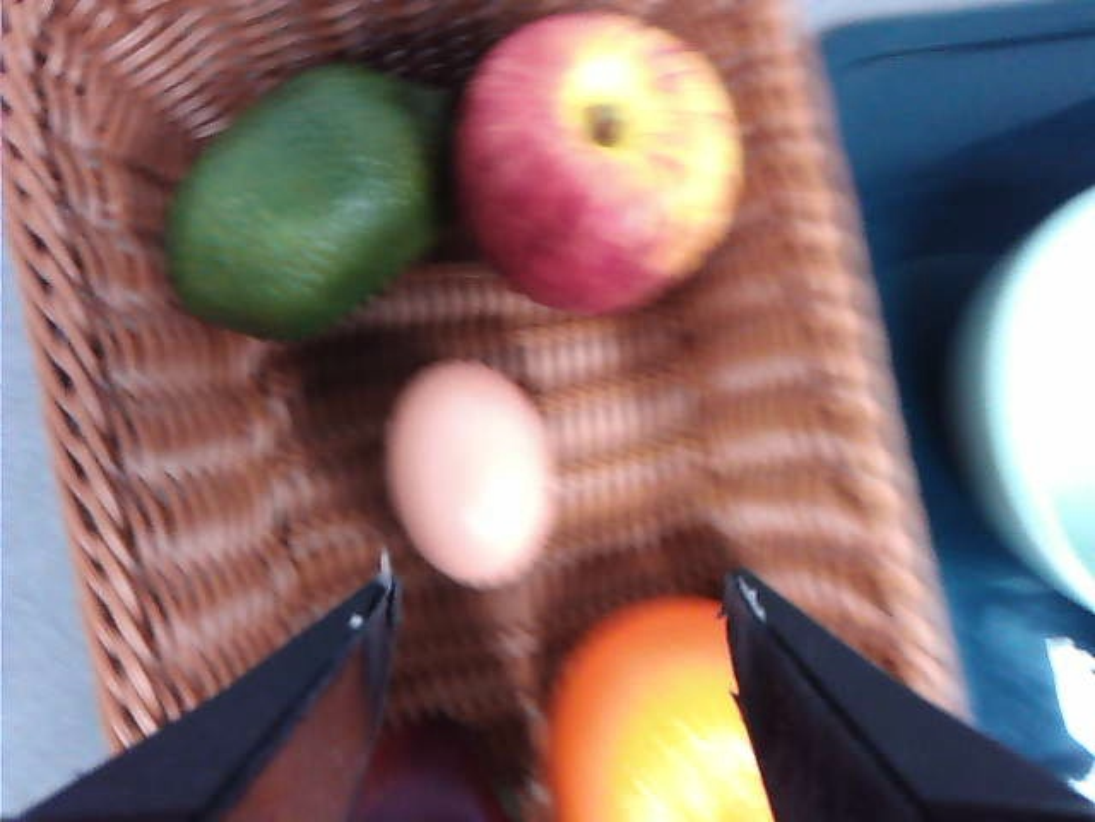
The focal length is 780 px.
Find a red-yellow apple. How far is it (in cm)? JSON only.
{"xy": [599, 146], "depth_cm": 17.7}
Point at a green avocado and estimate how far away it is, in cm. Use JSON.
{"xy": [305, 204], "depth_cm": 18.2}
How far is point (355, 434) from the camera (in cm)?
23.3
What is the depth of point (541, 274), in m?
0.19
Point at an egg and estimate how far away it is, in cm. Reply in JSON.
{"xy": [469, 452], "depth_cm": 20.0}
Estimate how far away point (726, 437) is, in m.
0.24
